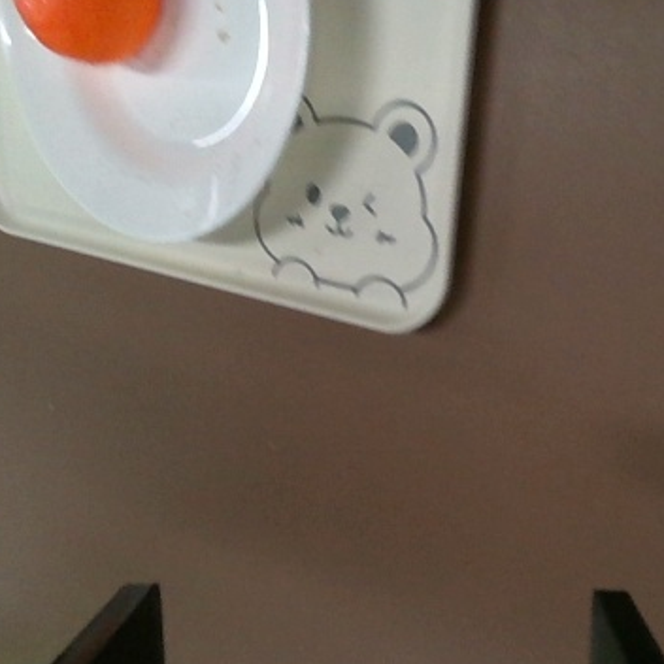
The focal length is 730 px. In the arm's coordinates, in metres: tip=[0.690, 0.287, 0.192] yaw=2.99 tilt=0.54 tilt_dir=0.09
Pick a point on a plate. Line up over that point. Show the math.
Plate: at (165, 140)
Where the gripper would land: (621, 380)
Offset right in the image ≈ -0.274 m
Offset up in the image ≈ 0.111 m
Image right, in the arm's axes = (cos(yaw), sin(yaw)) = (cos(2.99), sin(2.99)) = (-0.989, 0.151)
Image up, in the arm's axes = (-sin(yaw), cos(yaw)) = (-0.151, -0.989)
Move = offset right · image right + offset up · image up = -0.274 · (-0.989, 0.151) + 0.111 · (-0.151, -0.989) = (0.254, -0.151) m
New position = tip + move = (0.690, 0.287) + (0.254, -0.151) = (0.944, 0.136) m
Length of the move = √(0.254² + (-0.151)²) = 0.295 m
Already lined up (within 0.02 m)? 0.295 ≥ 0.02, so no
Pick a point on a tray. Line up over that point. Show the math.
Tray: at (344, 238)
Where the gripper would land: (621, 380)
Offset right in the image ≈ -0.148 m
Offset up in the image ≈ 0.058 m
Image right, in the arm's axes = (cos(yaw), sin(yaw)) = (cos(2.99), sin(2.99)) = (-0.989, 0.151)
Image up, in the arm's axes = (-sin(yaw), cos(yaw)) = (-0.151, -0.989)
Move = offset right · image right + offset up · image up = -0.148 · (-0.989, 0.151) + 0.058 · (-0.151, -0.989) = (0.138, -0.080) m
New position = tip + move = (0.690, 0.287) + (0.138, -0.080) = (0.828, 0.207) m
Length of the move = √(0.138² + (-0.080)²) = 0.160 m
Already lined up (within 0.02 m)? 0.160 ≥ 0.02, so no
